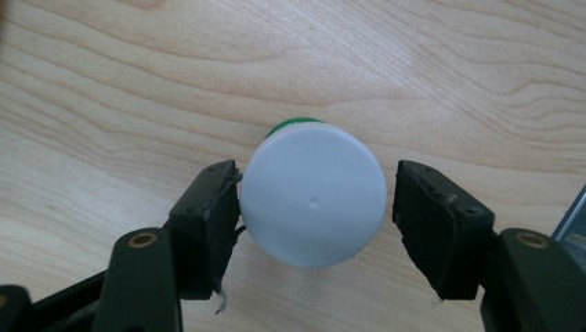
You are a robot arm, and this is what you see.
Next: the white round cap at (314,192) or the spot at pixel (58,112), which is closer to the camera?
the white round cap at (314,192)
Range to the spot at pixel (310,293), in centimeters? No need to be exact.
15 centimeters
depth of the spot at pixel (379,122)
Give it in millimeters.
131 millimeters
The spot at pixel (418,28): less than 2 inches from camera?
no
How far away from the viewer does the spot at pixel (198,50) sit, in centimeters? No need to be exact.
12 centimeters
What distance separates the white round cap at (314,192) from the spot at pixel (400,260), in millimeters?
89 millimeters
